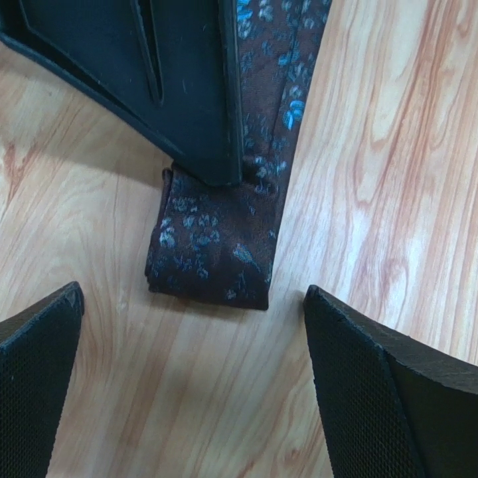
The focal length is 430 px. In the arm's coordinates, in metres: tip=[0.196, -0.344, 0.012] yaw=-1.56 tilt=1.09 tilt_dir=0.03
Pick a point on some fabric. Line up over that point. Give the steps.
Fabric: at (213, 238)
Where the gripper would land: (192, 298)
Gap right in the image: about 0.007 m
Gap up in the image: about 0.017 m
Image right, in the arm's axes = (cos(yaw), sin(yaw)) = (cos(-1.56), sin(-1.56)) = (0.011, -1.000)
Image up, in the arm's axes = (-sin(yaw), cos(yaw)) = (1.000, 0.011)
Move = gap right * image right + gap up * image up = 0.007 * (0.011, -1.000) + 0.017 * (1.000, 0.011) = (0.017, -0.007) m
Target = tip + move = (0.196, -0.344) + (0.017, -0.007) = (0.213, -0.351) m
Length of the move = sqrt(0.017^2 + (-0.007)^2) = 0.018 m
Lined up to begin with (within 0.02 m)? 0.018 < 0.02, so yes
